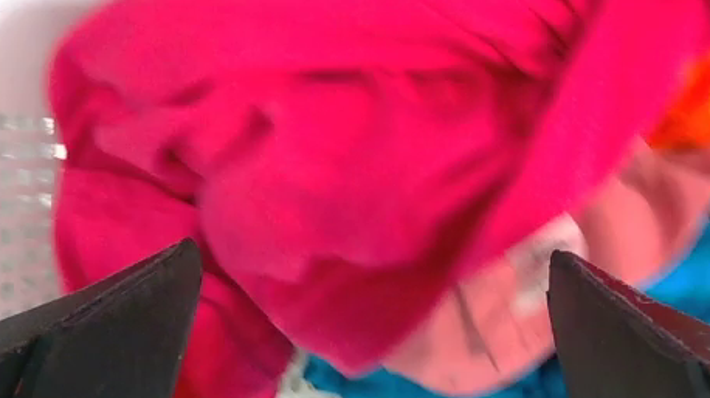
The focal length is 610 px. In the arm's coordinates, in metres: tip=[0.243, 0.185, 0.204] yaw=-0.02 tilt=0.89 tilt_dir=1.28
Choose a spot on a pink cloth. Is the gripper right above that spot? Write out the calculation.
Pink cloth: pixel (365, 92)
Spot straight below the gripper: (342, 245)
Error right in the image ≈ 0.008 m
Error up in the image ≈ 0.046 m
Image right, in the arm's axes = (cos(yaw), sin(yaw)) = (cos(-0.02), sin(-0.02)) = (1.000, -0.020)
Image up, in the arm's axes = (-sin(yaw), cos(yaw)) = (0.020, 1.000)
Move = error right × image right + error up × image up = 0.008 × (1.000, -0.020) + 0.046 × (0.020, 1.000) = (0.009, 0.046) m
Goal = tip + move = (0.243, 0.185) + (0.009, 0.046) = (0.252, 0.231) m
Distance to move = √(0.009² + 0.046²) = 0.047 m
Lined up (within 0.02 m)? 0.047 ≥ 0.02, so no
